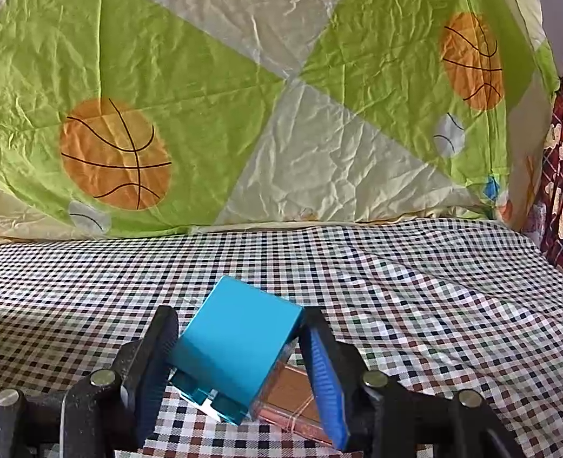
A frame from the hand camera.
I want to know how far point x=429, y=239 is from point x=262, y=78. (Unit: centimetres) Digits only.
30.1
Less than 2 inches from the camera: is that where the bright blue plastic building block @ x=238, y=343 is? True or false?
False
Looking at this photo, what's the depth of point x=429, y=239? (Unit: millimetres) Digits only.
420
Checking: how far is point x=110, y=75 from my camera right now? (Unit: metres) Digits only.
0.346
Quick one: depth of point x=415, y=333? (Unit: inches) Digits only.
10.3
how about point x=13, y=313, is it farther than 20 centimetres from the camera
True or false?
True
